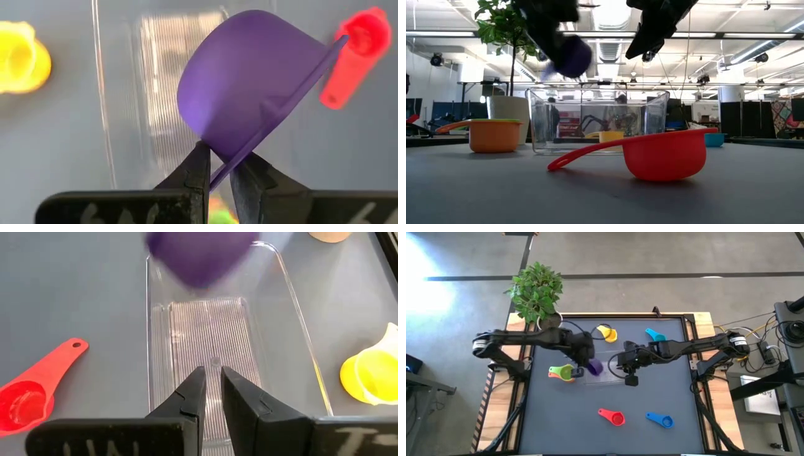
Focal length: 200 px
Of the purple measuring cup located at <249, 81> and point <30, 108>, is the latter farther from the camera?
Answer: yes
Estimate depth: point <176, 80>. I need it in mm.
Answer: 270 millimeters
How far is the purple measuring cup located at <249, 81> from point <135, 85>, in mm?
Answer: 215 millimeters
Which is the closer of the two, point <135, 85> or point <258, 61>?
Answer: point <258, 61>
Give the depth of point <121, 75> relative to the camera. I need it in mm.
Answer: 265 millimeters
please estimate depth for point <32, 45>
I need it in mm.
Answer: 222 millimeters
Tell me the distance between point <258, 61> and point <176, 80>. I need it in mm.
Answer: 199 millimeters
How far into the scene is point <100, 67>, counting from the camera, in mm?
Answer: 263 millimeters
